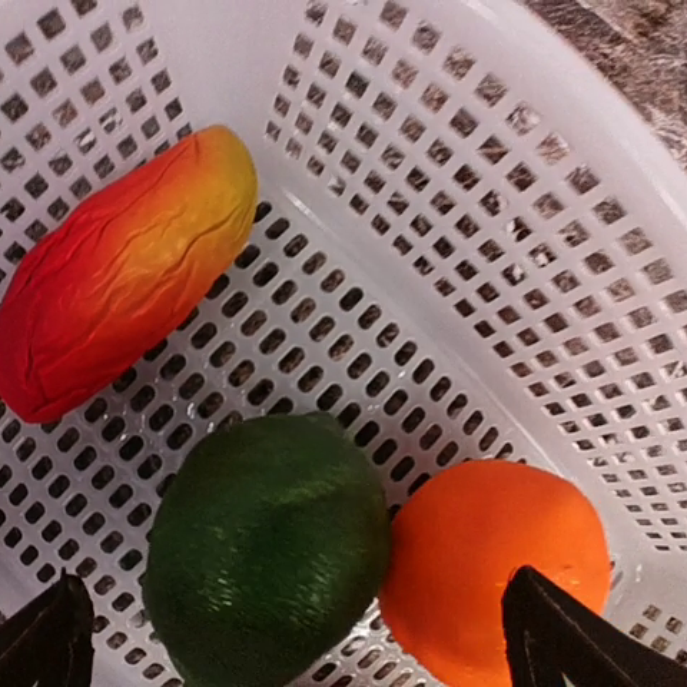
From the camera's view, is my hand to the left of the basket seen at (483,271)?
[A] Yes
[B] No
A
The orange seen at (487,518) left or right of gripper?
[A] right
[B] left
A
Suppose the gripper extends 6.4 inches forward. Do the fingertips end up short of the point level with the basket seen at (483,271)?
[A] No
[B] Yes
A
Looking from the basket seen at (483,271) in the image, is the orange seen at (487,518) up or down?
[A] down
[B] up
A
